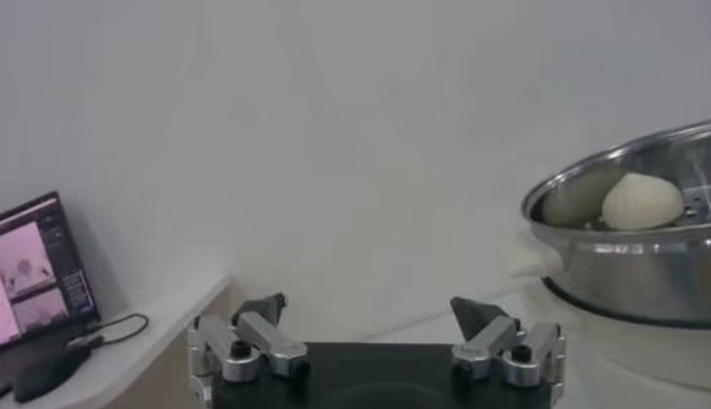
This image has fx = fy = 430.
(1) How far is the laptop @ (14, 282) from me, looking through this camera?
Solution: 83.4 centimetres, roughly.
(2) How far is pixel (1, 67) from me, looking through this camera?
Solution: 80.9 centimetres, roughly.
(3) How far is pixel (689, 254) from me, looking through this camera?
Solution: 28.1 centimetres, roughly.
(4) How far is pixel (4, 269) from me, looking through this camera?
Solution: 83.8 centimetres, roughly.
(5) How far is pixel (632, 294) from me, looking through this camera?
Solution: 31.9 centimetres, roughly.
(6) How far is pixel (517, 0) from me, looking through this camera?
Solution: 66.0 centimetres, roughly.
